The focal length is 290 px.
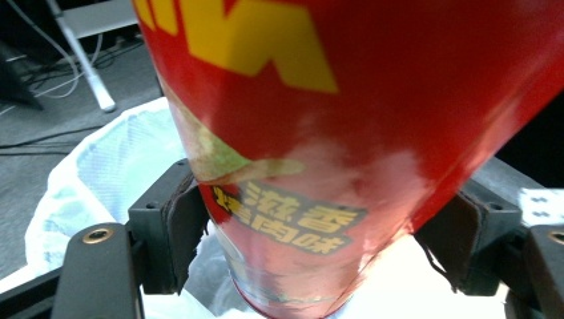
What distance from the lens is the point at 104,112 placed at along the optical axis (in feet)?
5.107

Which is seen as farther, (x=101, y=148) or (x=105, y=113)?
(x=105, y=113)

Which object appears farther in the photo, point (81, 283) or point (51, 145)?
point (51, 145)

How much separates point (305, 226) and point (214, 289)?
377mm

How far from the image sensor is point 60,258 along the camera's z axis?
0.175 metres

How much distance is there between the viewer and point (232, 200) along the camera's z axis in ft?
0.199

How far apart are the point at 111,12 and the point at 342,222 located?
6.511ft

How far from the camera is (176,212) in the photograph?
7.3 centimetres

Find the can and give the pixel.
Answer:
[333,126]

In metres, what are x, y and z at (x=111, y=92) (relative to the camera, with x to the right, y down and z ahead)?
(-0.996, -0.392, 1.670)

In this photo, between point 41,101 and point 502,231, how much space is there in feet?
6.850

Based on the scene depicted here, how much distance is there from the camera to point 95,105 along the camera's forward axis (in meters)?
1.586

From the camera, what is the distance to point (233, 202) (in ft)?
0.201

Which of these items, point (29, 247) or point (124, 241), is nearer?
point (124, 241)

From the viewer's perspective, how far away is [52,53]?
1689mm

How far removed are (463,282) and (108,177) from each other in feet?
0.851

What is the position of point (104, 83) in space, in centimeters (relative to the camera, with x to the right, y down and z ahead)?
(-106.7, -46.1, 172.2)

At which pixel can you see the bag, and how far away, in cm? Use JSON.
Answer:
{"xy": [93, 180], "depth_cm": 23.1}

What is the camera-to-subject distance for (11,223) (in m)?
1.136
